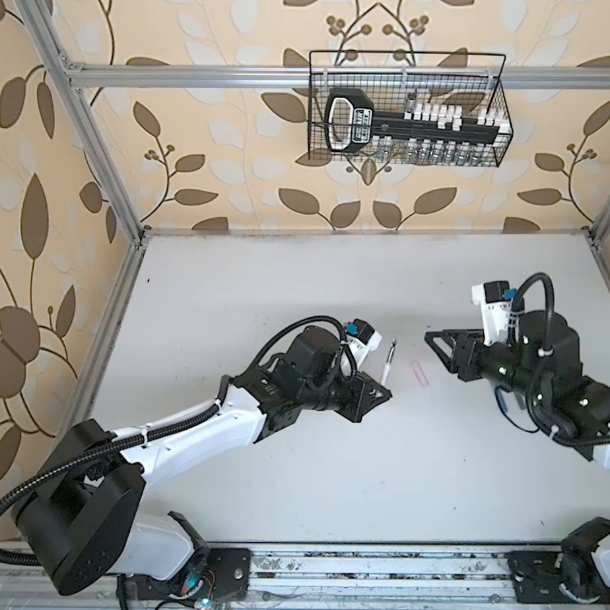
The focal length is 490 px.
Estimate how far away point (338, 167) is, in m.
1.118
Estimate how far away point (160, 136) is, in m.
1.056
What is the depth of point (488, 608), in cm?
72.6
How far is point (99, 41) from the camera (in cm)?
90.2
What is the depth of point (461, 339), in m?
0.696
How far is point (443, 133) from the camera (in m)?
0.840
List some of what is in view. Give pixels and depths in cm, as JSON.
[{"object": "pink pen cap", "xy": [420, 373], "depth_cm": 96.9}, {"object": "black white tool in basket", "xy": [351, 121], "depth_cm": 84.7}, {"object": "aluminium frame back crossbar", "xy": [70, 74], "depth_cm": 92.3}]
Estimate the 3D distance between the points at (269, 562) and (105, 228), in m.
0.815
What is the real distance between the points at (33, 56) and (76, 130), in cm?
15.4
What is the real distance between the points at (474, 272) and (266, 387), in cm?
71.2
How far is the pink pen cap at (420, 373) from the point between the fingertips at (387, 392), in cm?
17.9
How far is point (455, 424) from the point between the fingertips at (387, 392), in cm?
17.8
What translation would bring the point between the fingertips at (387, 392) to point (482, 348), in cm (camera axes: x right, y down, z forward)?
12.4, -9.0, -11.9
